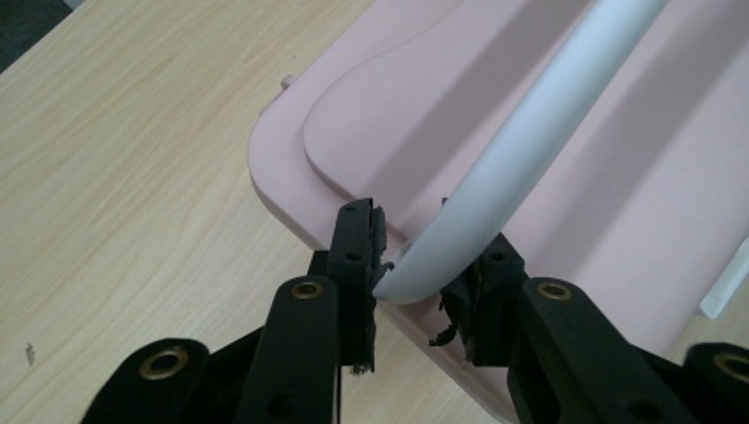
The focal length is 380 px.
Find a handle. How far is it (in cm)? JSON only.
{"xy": [520, 151], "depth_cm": 6.9}
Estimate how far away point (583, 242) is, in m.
0.124
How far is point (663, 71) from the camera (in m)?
0.149
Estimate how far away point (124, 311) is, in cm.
27.9
